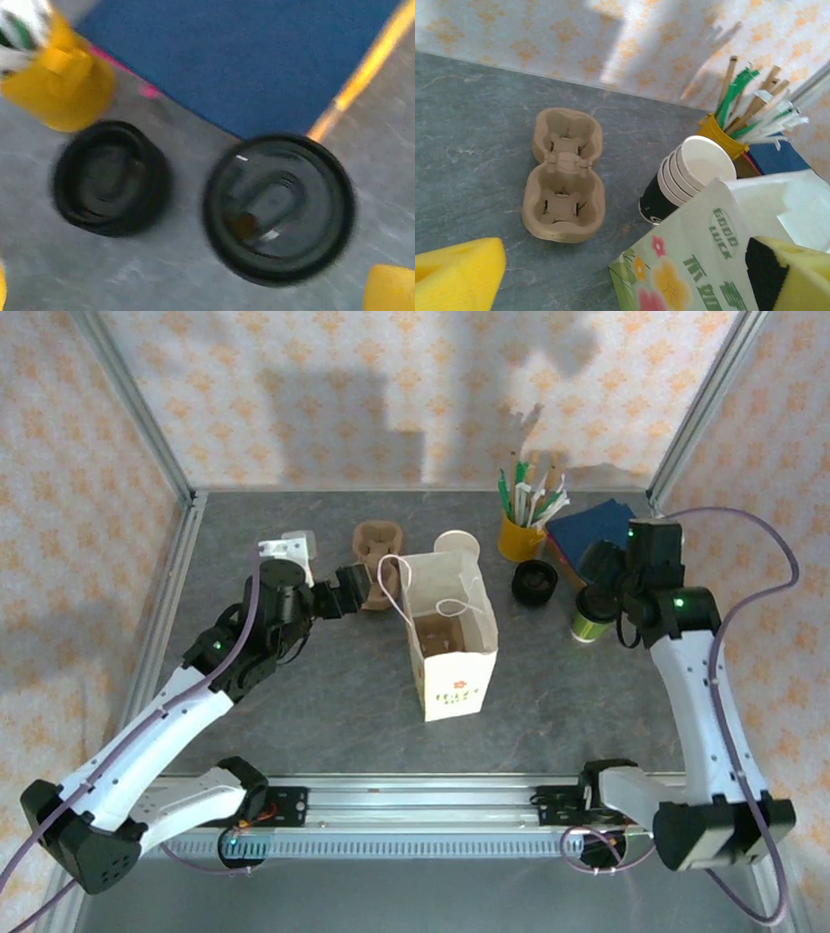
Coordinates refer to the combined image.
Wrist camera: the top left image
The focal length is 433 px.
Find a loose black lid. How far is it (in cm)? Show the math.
Pixel: (112, 176)
Edges: (69, 143), (154, 223)
Span in the image = √((154 − 69)² + (223 − 143)²) = 117 px
True span ≈ 9.6 cm
Depth = focal length × true span ÷ span in the image = 433 × 9.6 ÷ 117 = 35.5 cm
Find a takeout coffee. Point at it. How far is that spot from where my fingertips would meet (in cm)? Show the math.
Where the fingertips would meet: pixel (186, 285), depth ≈ 9.3 cm
Takeout coffee: pixel (278, 211), depth ≈ 23.6 cm
Forward = object depth − fingertip depth = 23.6 − 9.3 = 14.3 cm
Right of the fingertips ≈ 5.1 cm
Down from the fingertips ≈ 1.3 cm
Straight-line distance = √(forward² + right² + down²) = √(14.3² + 5.1² + 1.3²) = 15.2 cm
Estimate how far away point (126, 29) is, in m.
0.36
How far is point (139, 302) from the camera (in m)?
0.36
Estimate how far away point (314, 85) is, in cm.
31.1
